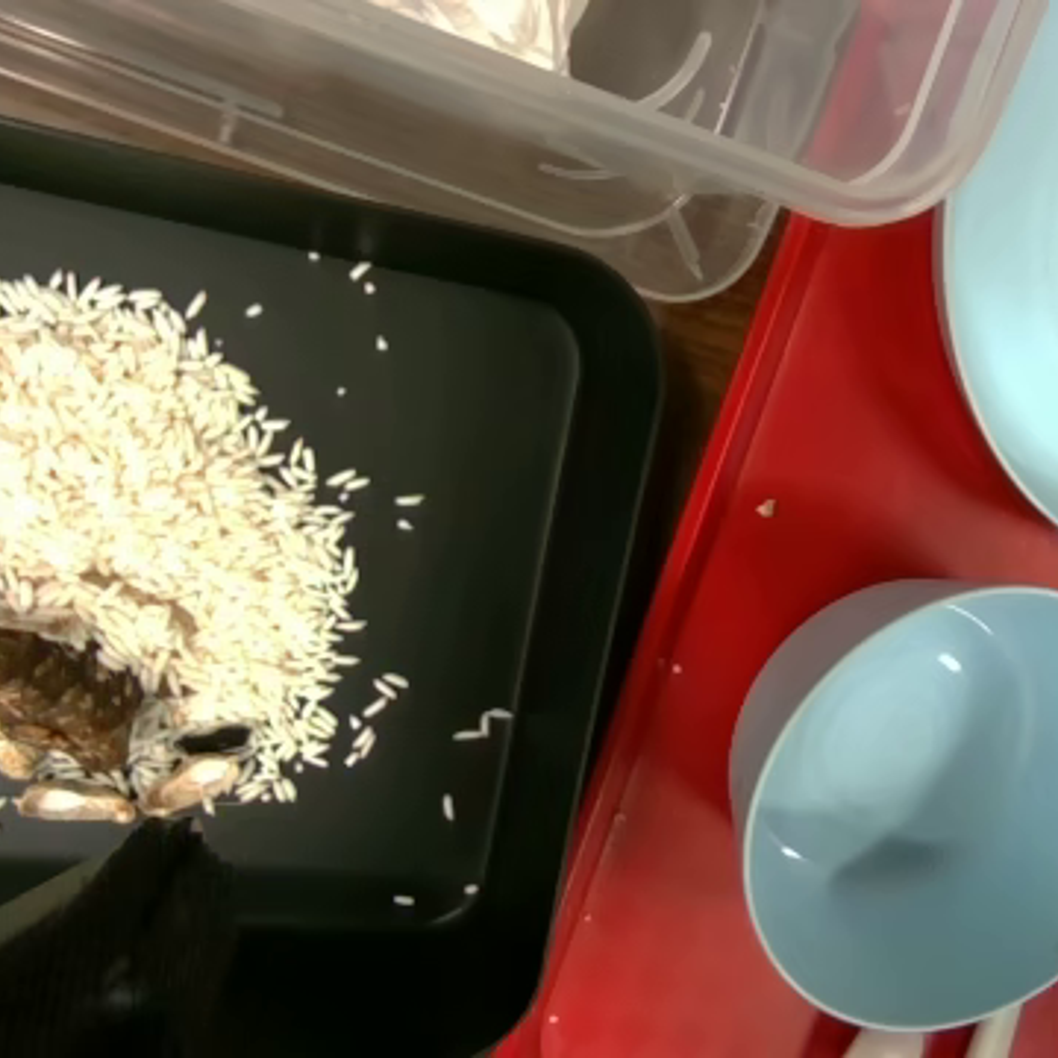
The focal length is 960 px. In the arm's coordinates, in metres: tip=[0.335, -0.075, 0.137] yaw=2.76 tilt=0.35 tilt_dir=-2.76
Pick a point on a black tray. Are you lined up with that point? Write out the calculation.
Black tray: pixel (501, 442)
Where the gripper would land: (517, 547)
Offset right in the image ~ -0.004 m
Offset up in the image ~ 0.025 m
Image right, in the arm's axes = (cos(yaw), sin(yaw)) = (cos(2.76), sin(2.76)) = (-0.928, 0.372)
Image up, in the arm's axes = (-sin(yaw), cos(yaw)) = (-0.372, -0.928)
Move = offset right * image right + offset up * image up = -0.004 * (-0.928, 0.372) + 0.025 * (-0.372, -0.928) = (-0.006, -0.025) m
Target = tip + move = (0.335, -0.075) + (-0.006, -0.025) = (0.329, -0.100) m
Distance to move = sqrt((-0.006)**2 + (-0.025)**2) = 0.026 m
Lined up (within 0.02 m)? 0.026 >= 0.02, so no
